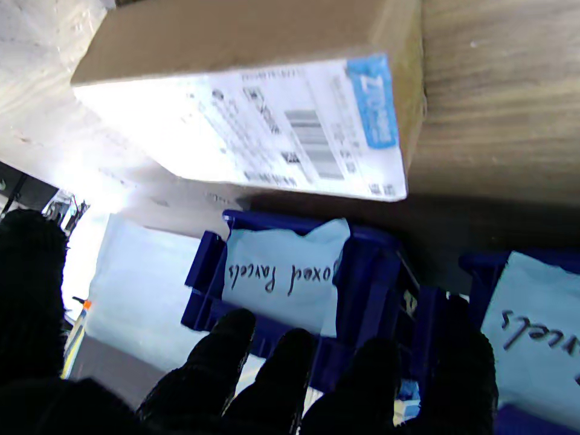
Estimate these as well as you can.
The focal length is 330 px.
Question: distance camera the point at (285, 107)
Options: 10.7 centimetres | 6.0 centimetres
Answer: 10.7 centimetres

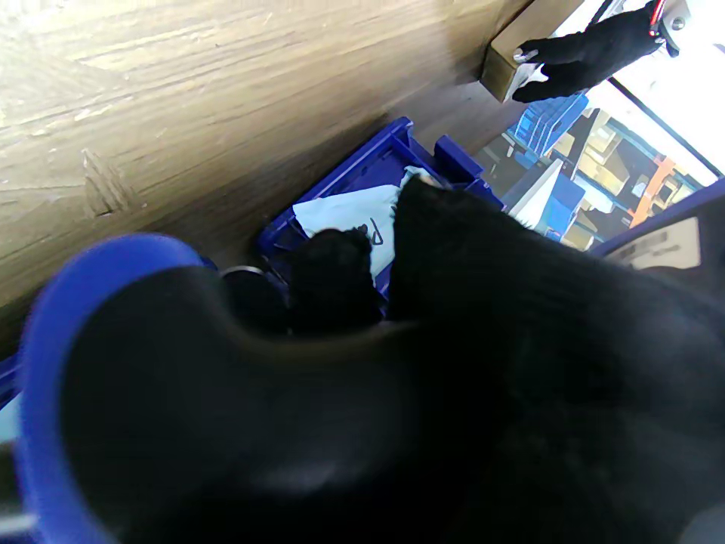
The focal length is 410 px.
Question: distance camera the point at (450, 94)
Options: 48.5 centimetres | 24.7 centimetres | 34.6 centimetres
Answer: 48.5 centimetres

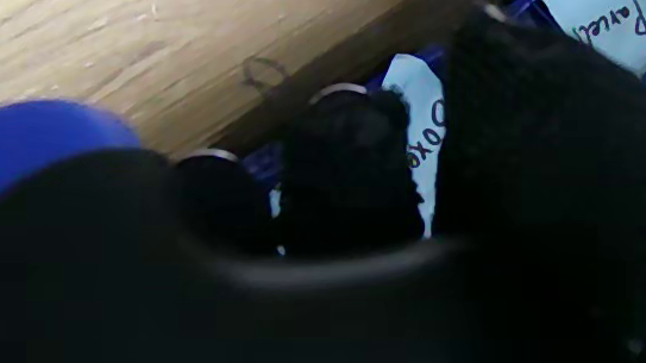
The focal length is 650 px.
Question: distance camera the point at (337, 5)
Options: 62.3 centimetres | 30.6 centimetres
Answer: 30.6 centimetres

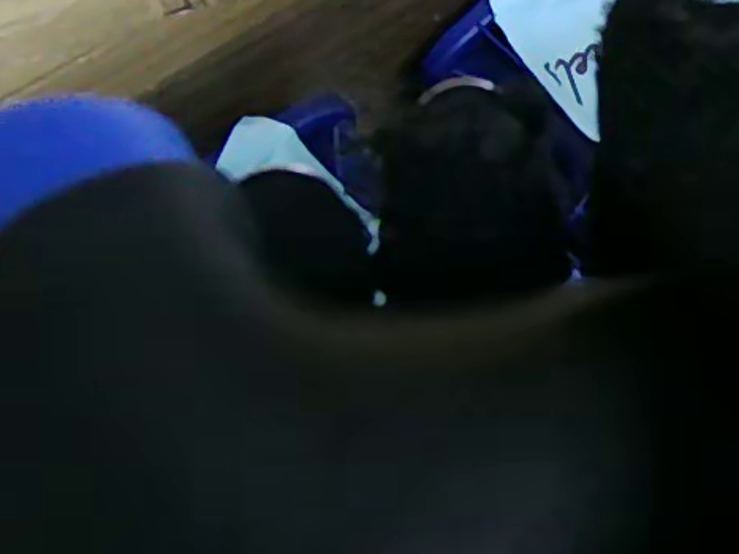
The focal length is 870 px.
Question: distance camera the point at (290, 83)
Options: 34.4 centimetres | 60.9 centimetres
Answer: 34.4 centimetres

